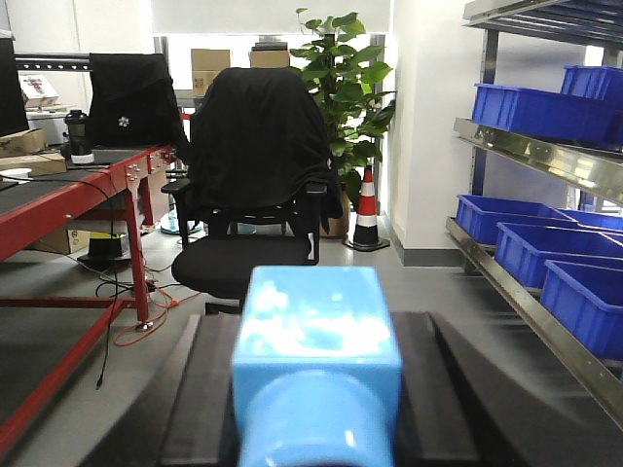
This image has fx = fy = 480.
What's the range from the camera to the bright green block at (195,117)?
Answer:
no bright green block in view
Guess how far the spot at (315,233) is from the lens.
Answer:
roughly 1.94 meters
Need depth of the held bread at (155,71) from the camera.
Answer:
not in the image
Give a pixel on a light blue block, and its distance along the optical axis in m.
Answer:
(316,301), 0.09 meters
